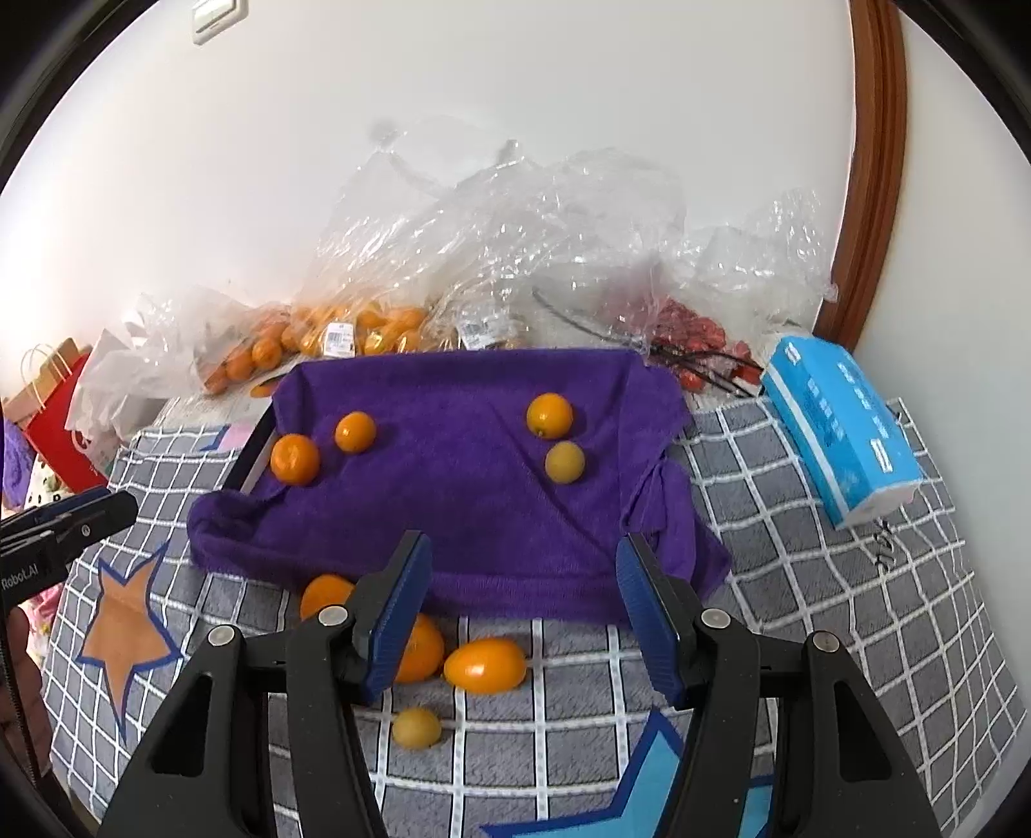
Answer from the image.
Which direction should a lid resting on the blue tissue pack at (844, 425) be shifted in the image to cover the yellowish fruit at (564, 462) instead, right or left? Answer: left
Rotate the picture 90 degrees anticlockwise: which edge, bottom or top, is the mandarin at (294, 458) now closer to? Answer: bottom
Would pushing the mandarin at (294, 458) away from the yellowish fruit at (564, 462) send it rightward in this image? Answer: no
